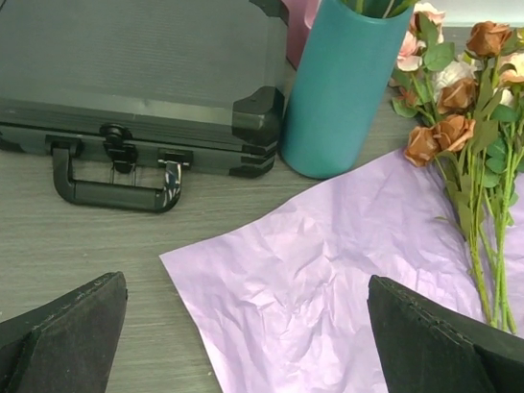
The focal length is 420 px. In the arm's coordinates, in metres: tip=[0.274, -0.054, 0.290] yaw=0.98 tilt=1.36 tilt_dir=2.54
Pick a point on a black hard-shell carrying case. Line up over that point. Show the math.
Black hard-shell carrying case: at (132, 84)
Going straight down, the gripper lands at: (228, 383)
Offset right in the image ~ -0.105 m
Offset up in the image ~ 0.268 m
Image right, in the arm's axes = (cos(yaw), sin(yaw)) = (cos(0.98), sin(0.98)) = (0.557, 0.830)
Image up, in the arm's axes = (-sin(yaw), cos(yaw)) = (-0.830, 0.557)
Move = offset right * image right + offset up * image up = -0.105 * (0.557, 0.830) + 0.268 * (-0.830, 0.557) = (-0.281, 0.062) m
New position = tip + move = (0.274, -0.054) + (-0.281, 0.062) = (-0.007, 0.008) m
Length of the move = sqrt((-0.281)**2 + 0.062**2) = 0.288 m
Lined up before the move (within 0.02 m)? 0.288 >= 0.02, so no
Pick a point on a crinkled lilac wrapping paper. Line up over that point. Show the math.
Crinkled lilac wrapping paper: at (272, 281)
Going straight down, the gripper lands at: (228, 383)
Offset right in the image ~ 0.042 m
Offset up in the image ~ 0.104 m
Image right, in the arm's axes = (cos(yaw), sin(yaw)) = (cos(0.98), sin(0.98)) = (0.557, 0.830)
Image up, in the arm's axes = (-sin(yaw), cos(yaw)) = (-0.830, 0.557)
Move = offset right * image right + offset up * image up = 0.042 * (0.557, 0.830) + 0.104 * (-0.830, 0.557) = (-0.063, 0.093) m
New position = tip + move = (0.274, -0.054) + (-0.063, 0.093) = (0.211, 0.039) m
Length of the move = sqrt((-0.063)**2 + 0.093**2) = 0.112 m
Lined up before the move (within 0.02 m)? 0.112 >= 0.02, so no
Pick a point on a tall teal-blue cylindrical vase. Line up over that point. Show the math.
Tall teal-blue cylindrical vase: at (353, 40)
Going straight down, the gripper lands at: (228, 383)
Offset right in the image ~ 0.090 m
Offset up in the image ~ 0.241 m
Image right, in the arm's axes = (cos(yaw), sin(yaw)) = (cos(0.98), sin(0.98)) = (0.557, 0.830)
Image up, in the arm's axes = (-sin(yaw), cos(yaw)) = (-0.830, 0.557)
Move = offset right * image right + offset up * image up = 0.090 * (0.557, 0.830) + 0.241 * (-0.830, 0.557) = (-0.150, 0.209) m
New position = tip + move = (0.274, -0.054) + (-0.150, 0.209) = (0.124, 0.155) m
Length of the move = sqrt((-0.150)**2 + 0.209**2) = 0.257 m
Lined up before the move (within 0.02 m)? 0.257 >= 0.02, so no
